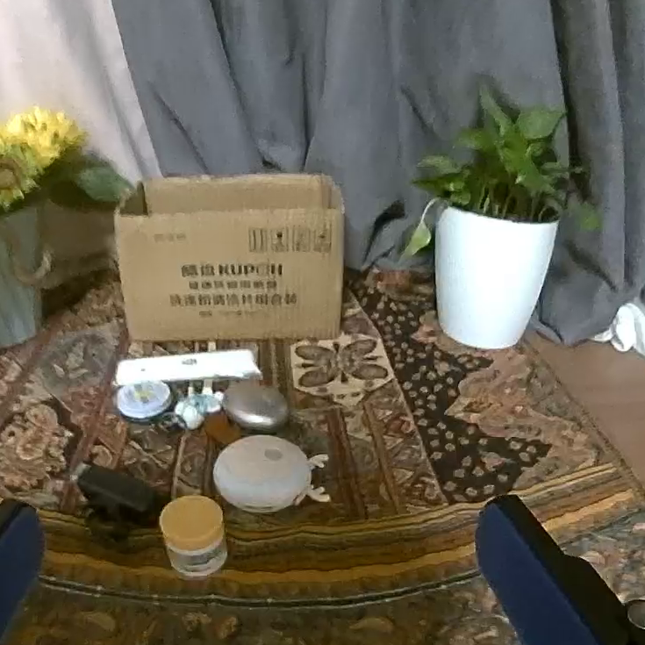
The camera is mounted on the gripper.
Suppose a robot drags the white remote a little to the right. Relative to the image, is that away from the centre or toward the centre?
Toward the centre.
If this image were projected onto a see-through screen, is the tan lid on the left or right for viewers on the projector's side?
Left.
